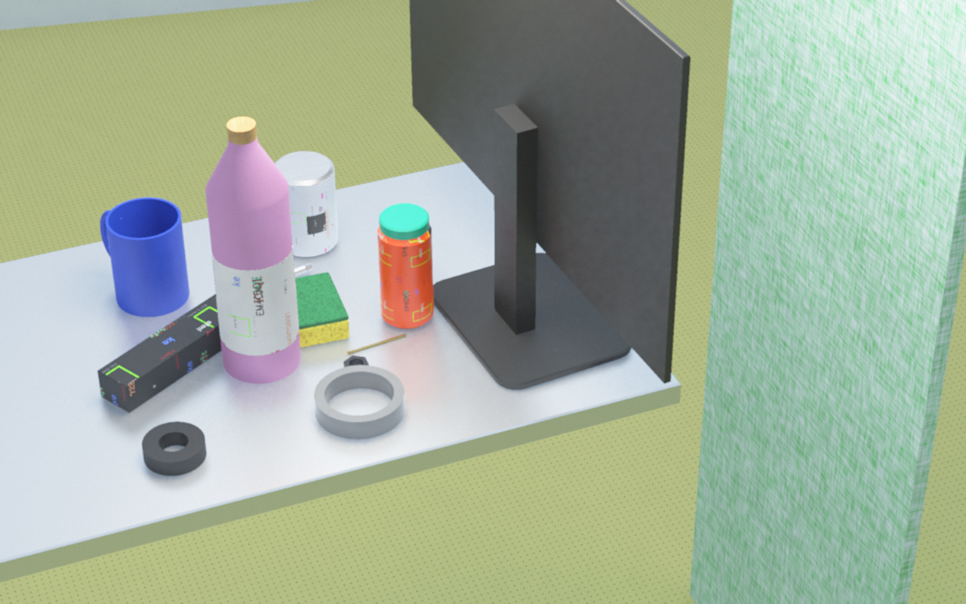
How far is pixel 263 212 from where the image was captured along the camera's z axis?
2.173 m

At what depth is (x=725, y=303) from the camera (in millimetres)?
2945

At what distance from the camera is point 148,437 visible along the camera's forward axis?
2.201 meters

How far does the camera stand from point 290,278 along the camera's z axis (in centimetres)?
225.3

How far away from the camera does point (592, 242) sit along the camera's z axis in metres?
2.161

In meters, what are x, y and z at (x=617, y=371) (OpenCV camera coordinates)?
(0.151, 0.077, 2.318)

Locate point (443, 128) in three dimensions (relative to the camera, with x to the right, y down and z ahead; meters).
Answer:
(-0.047, -0.206, 2.462)

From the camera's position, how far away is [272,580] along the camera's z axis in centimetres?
337.5

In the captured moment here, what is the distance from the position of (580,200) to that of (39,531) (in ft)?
2.142

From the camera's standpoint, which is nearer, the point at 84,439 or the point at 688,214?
the point at 84,439

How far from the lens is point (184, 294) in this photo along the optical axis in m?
2.419

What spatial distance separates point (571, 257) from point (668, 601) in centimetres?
124.7

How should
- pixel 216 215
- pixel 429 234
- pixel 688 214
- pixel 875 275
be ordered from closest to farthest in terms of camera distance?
1. pixel 216 215
2. pixel 429 234
3. pixel 875 275
4. pixel 688 214

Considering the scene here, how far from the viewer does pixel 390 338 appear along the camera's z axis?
2.363 meters

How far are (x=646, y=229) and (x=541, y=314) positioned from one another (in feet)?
1.230

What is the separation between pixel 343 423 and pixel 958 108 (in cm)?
74.8

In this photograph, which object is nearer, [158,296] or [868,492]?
[158,296]

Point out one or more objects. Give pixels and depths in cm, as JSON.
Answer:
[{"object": "bottle", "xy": [253, 260], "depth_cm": 220.4}]
